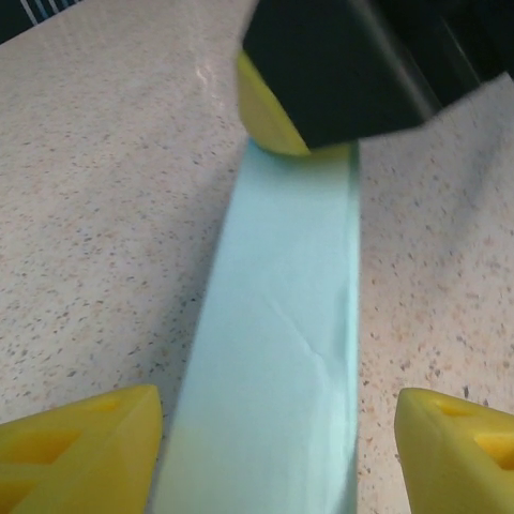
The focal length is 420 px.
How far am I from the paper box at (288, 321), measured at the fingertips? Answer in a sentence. The separation between the fingertips and the paper box at (288, 321) measures 2 cm.
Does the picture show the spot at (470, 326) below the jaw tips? No.
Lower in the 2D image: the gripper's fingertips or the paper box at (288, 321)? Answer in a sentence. In the 2D image, the gripper's fingertips appear lower than the paper box at (288, 321).
